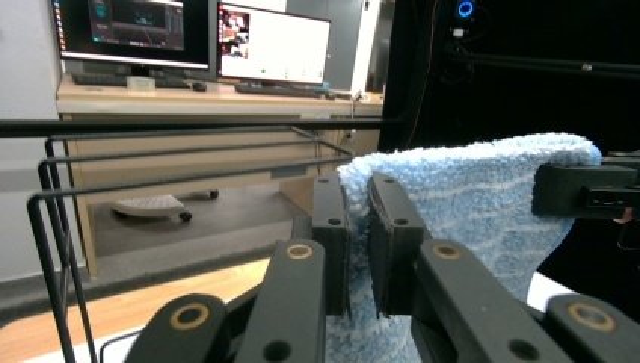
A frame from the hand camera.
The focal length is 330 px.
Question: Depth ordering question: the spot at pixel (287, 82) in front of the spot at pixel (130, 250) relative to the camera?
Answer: Nope

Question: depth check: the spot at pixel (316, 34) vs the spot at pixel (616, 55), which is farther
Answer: The spot at pixel (316, 34)

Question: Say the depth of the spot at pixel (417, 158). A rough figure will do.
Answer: Around 0.1 m

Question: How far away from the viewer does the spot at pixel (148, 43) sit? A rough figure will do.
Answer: Around 1.5 m

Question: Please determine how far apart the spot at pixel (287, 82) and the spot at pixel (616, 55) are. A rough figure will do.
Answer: Around 1.4 m

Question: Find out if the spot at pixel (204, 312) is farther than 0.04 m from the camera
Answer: Yep

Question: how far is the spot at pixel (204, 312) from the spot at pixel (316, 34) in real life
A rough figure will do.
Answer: Around 1.9 m

